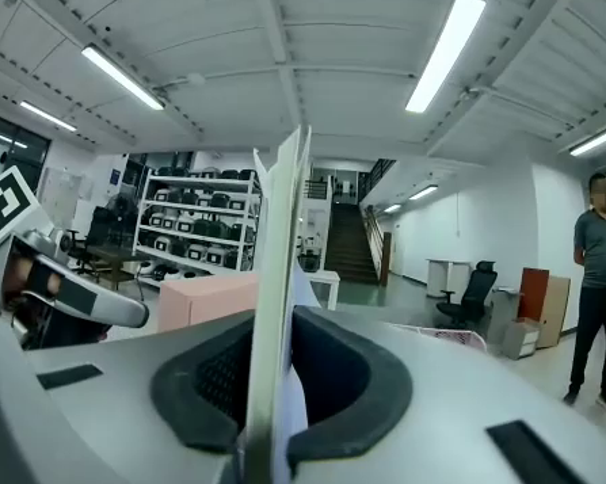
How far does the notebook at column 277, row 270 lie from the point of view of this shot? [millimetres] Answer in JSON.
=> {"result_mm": 92}
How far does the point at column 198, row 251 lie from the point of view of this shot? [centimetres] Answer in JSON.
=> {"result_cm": 295}
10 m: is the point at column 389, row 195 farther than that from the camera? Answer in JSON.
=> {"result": false}
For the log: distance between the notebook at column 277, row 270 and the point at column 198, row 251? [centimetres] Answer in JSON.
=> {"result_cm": 327}
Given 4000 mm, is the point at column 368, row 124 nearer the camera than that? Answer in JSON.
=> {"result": true}
